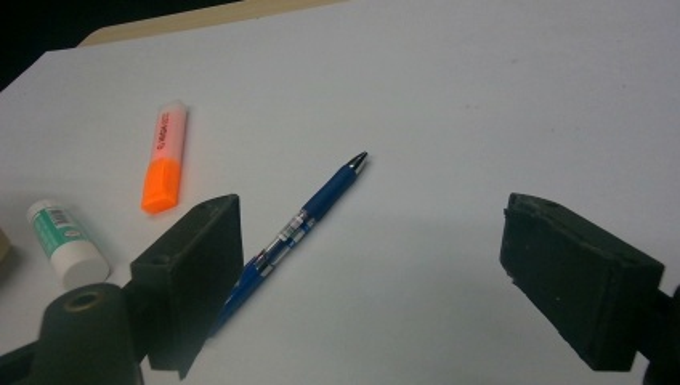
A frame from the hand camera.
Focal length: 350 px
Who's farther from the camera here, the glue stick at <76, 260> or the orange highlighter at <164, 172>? the orange highlighter
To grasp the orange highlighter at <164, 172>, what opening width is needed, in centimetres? Best guess: 2.4 cm.
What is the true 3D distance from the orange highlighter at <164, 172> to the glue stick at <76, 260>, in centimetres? roughly 7.9 cm
